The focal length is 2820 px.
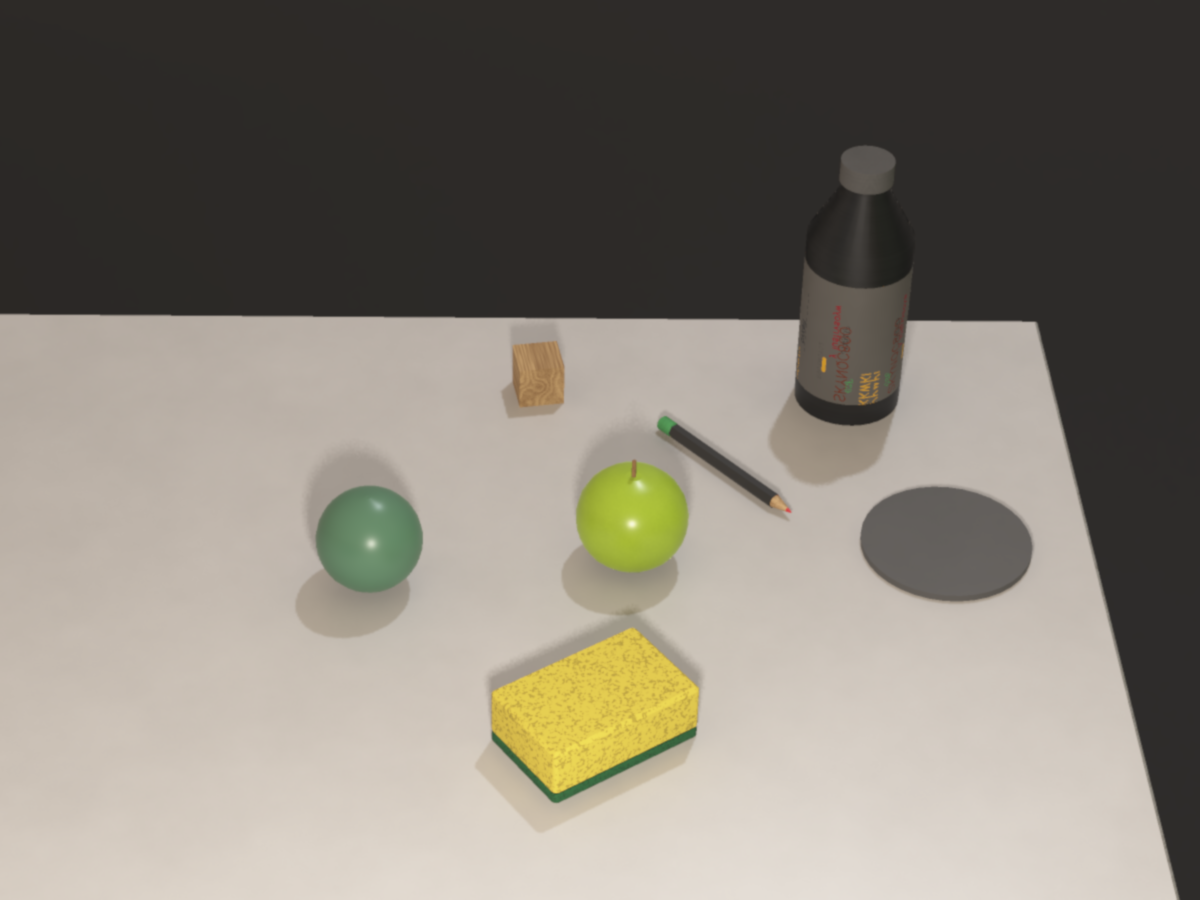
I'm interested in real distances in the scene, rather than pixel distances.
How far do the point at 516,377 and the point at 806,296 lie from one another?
17.5cm

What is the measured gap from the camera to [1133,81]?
337.0 centimetres

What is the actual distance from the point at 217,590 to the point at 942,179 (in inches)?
71.90

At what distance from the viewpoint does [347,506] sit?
1473mm

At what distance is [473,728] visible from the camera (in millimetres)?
1421

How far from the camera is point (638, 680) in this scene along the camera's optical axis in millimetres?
1403

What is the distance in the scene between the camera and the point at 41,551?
4.997ft

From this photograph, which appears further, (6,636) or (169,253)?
(169,253)

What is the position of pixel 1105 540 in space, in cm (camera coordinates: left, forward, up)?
(-48.1, 268.4, -8.6)

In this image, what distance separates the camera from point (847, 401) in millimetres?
1618

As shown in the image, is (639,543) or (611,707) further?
(639,543)

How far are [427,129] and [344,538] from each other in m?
1.829

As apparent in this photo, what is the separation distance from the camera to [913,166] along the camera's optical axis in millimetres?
3207

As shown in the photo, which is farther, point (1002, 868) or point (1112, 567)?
point (1112, 567)

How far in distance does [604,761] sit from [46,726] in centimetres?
28.2

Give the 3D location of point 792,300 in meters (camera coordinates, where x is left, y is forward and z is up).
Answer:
(-0.204, 2.990, 0.158)

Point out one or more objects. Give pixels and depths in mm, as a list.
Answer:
- coaster (946, 544): 1539 mm
- sponge (594, 714): 1383 mm

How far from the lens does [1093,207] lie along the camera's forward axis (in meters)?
3.148
